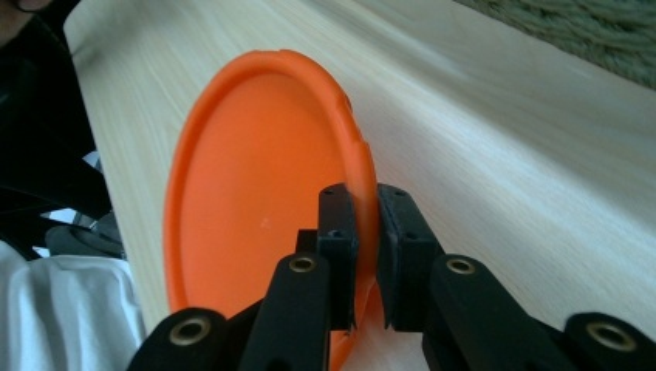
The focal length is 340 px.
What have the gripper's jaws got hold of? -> The rim of an orange disc or plate.
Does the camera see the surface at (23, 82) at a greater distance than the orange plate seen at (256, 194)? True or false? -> True.
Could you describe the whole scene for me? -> A black two-jawed gripper is pinching a round orange object by its rim, above a pale surface with a wood grain. A greenish, textured material shows at the top right. On the left, past the edge of the surface, there are dark shapes and some pale, light-coloured fabric.
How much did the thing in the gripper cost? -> The photo can't tell me what it cost.
